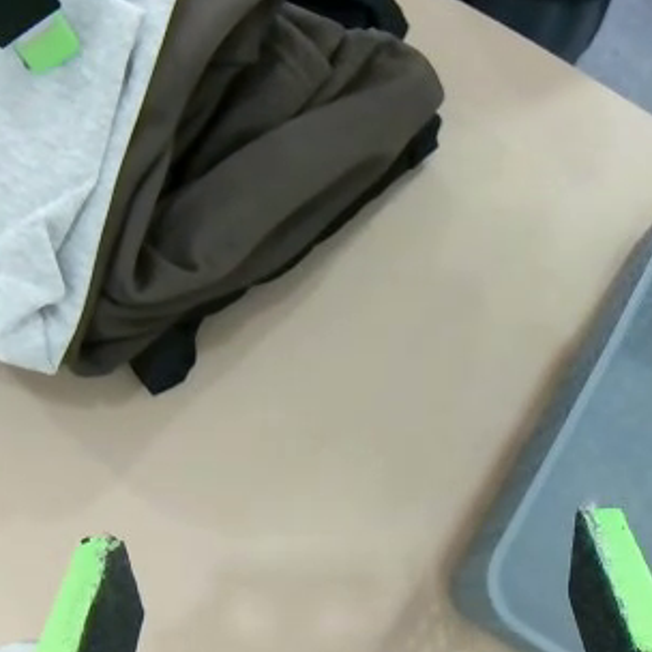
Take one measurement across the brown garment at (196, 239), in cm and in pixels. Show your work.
True size ≈ 19.6 cm
Edges: (127, 360), (323, 21)
Size in the image = √((323 - 127)² + (360 - 21)²) = 392 px
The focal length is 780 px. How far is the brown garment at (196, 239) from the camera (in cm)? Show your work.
Distance from the camera = focal length · true size / size in the image = 780 · 19.6 / 392 = 39.0 cm
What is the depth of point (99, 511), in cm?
40.2
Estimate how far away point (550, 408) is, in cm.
43.2
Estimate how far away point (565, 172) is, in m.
0.52
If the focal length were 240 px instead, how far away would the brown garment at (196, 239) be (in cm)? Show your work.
Distance from the camera = focal length · true size / size in the image = 240 · 19.6 / 392 = 12.0 cm
